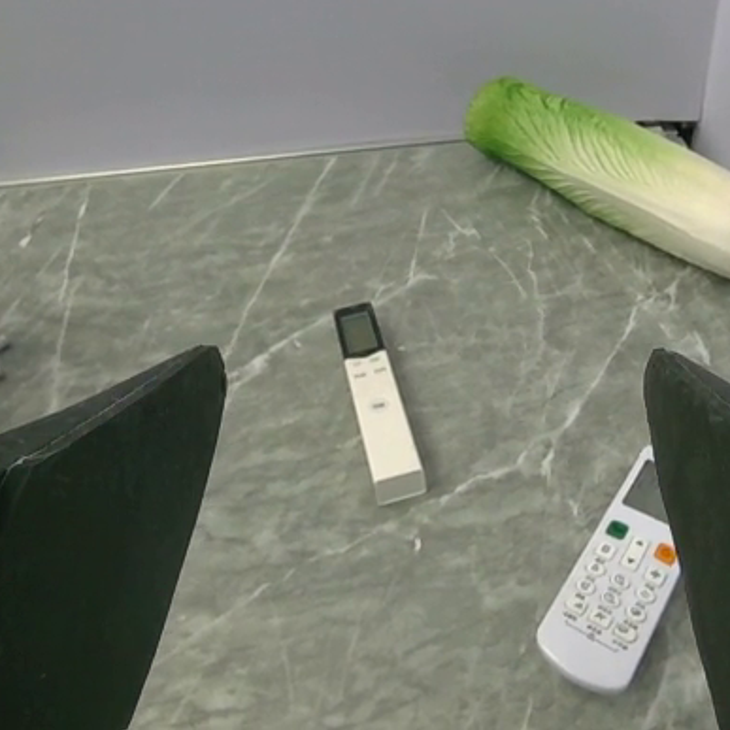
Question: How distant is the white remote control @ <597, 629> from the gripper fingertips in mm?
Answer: approximately 258 mm

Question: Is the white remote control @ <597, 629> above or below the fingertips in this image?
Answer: below

